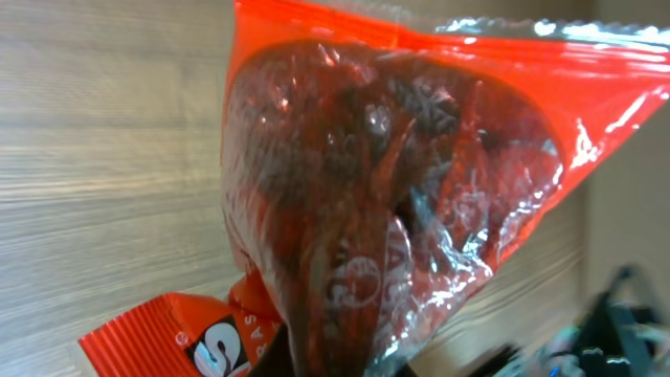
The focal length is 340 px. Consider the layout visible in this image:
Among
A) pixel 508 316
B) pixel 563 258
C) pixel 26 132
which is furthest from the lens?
pixel 563 258

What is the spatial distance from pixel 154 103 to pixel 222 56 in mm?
68

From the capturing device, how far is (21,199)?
0.214m

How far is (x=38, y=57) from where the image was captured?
21.4 cm

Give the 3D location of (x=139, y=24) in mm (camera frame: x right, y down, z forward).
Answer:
(-143, -120, 245)

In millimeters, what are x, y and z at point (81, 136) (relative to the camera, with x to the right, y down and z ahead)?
(-174, -36, 230)

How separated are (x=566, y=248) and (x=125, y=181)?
0.870 m

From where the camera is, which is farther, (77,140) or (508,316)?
(508,316)

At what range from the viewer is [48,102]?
0.218m

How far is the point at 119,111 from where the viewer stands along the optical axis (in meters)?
0.242

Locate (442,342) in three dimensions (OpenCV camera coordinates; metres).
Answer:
(0.159, 0.230, 0.506)

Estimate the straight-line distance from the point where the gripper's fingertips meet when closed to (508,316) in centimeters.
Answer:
65.1

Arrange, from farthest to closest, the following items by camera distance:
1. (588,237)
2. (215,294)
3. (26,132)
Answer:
(588,237)
(215,294)
(26,132)

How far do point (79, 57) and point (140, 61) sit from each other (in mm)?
37

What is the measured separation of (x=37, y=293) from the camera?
0.730 ft

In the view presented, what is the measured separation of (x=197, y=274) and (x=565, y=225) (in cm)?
78.6

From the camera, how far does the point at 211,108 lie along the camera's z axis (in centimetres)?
28.0

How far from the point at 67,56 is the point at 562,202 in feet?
2.785

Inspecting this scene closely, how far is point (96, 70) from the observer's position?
0.761 ft

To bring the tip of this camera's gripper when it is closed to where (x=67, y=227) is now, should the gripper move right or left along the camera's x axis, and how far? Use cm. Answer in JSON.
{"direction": "left", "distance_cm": 18.2}

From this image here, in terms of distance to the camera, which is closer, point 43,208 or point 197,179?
point 43,208

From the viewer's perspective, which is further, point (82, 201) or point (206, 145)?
point (206, 145)

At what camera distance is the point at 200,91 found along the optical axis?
273 millimetres

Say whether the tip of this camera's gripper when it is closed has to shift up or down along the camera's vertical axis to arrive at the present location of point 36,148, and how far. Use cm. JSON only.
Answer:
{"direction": "up", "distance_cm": 6.0}

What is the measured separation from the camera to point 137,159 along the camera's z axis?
251 millimetres

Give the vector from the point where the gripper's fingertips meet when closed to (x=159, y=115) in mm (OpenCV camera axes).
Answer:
(-133, -90, 162)

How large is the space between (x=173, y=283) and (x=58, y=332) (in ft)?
0.249
